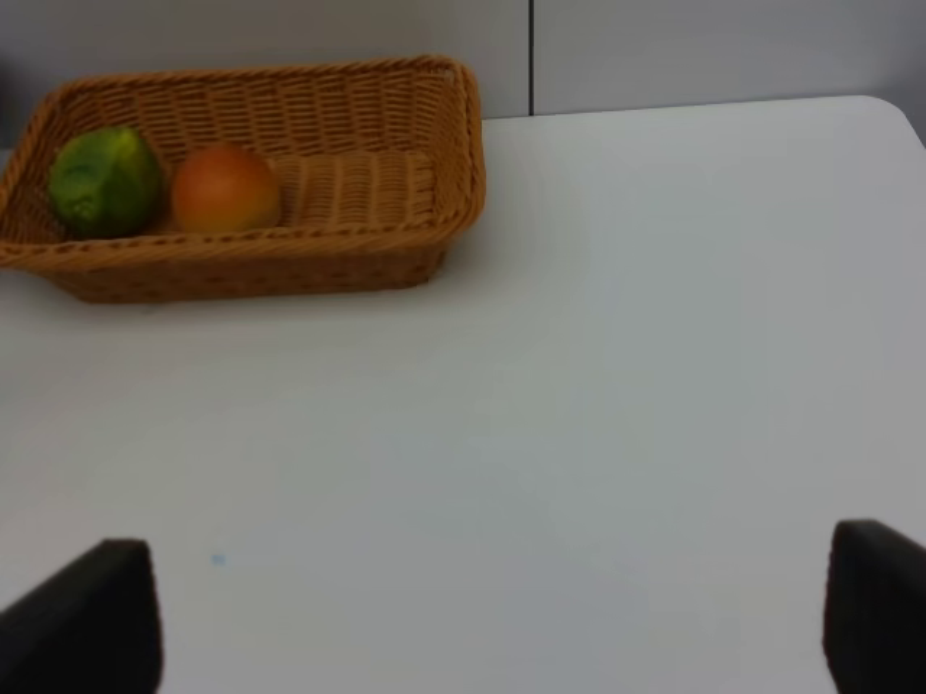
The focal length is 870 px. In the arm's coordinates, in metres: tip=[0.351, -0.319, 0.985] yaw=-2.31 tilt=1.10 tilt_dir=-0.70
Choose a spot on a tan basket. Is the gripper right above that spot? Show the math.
Tan basket: pixel (291, 266)
Going straight down, the gripper lands: below the image
Error right in the image ≈ -0.121 m
Error up in the image ≈ 0.316 m
Image right, in the arm's axes = (cos(yaw), sin(yaw)) = (cos(-2.31), sin(-2.31)) = (-0.674, -0.739)
Image up, in the arm's axes = (-sin(yaw), cos(yaw)) = (0.739, -0.674)
Move = error right × image right + error up × image up = -0.121 × (-0.674, -0.739) + 0.316 × (0.739, -0.674) = (0.315, -0.124) m
New position = tip + move = (0.351, -0.319) + (0.315, -0.124) = (0.666, -0.443) m
Distance to move = √(0.315² + (-0.124)²) = 0.339 m
Lined up (within 0.02 m)? 0.339 ≥ 0.02, so no
